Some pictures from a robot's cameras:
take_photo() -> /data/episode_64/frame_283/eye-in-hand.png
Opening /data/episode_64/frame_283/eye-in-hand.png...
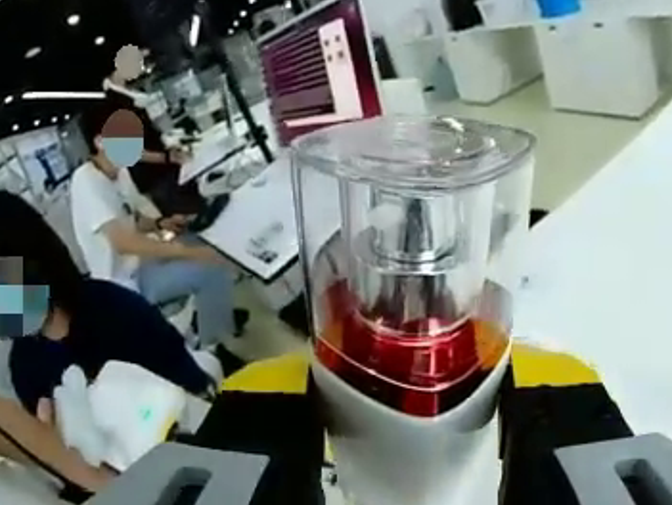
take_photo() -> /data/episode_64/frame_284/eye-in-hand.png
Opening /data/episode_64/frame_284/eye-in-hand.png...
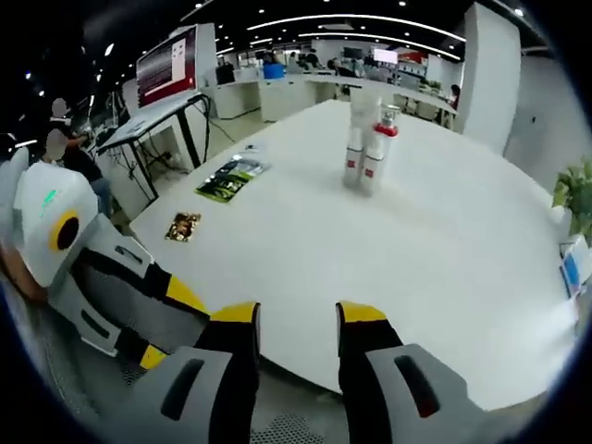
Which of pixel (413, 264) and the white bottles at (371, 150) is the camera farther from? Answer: The white bottles at (371, 150)
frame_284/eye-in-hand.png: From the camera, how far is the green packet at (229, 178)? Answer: Around 40.4 cm
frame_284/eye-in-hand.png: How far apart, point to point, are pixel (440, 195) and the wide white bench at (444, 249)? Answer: Around 15.9 cm
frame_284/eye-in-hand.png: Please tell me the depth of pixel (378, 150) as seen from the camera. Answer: Around 29.0 cm
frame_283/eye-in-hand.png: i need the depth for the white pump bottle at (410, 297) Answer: Around 7.1 cm
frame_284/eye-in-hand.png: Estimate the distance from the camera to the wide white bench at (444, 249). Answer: Around 25.3 cm
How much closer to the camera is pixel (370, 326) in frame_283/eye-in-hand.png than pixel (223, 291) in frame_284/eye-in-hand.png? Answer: 15.1 cm
